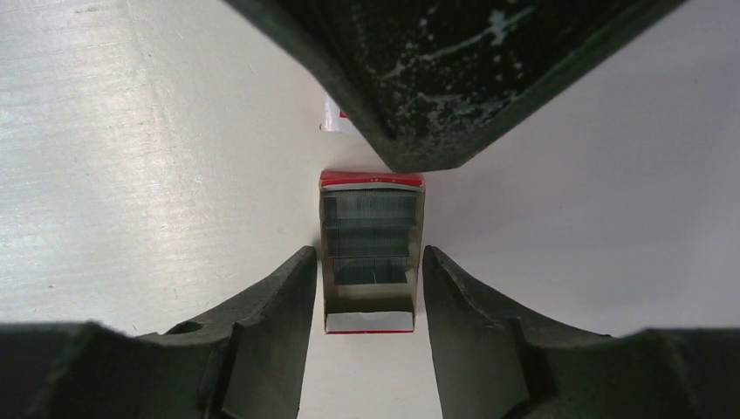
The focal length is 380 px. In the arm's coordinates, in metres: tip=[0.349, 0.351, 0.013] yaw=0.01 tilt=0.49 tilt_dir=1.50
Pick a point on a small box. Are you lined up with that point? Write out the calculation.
Small box: pixel (371, 204)
Going straight down, the gripper lands at: (368, 252)
Offset right in the image ≈ 0.001 m
Offset up in the image ≈ 0.023 m
Image right, in the arm's axes = (cos(yaw), sin(yaw)) = (cos(0.01), sin(0.01)) = (1.000, 0.010)
Image up, in the arm's axes = (-sin(yaw), cos(yaw)) = (-0.010, 1.000)
Move = offset right * image right + offset up * image up = 0.001 * (1.000, 0.010) + 0.023 * (-0.010, 1.000) = (0.001, 0.023) m
New position = tip + move = (0.349, 0.351) + (0.001, 0.023) = (0.350, 0.374) m
Length of the move = sqrt(0.001^2 + 0.023^2) = 0.023 m
Lined up (within 0.02 m)? 0.023 >= 0.02, so no
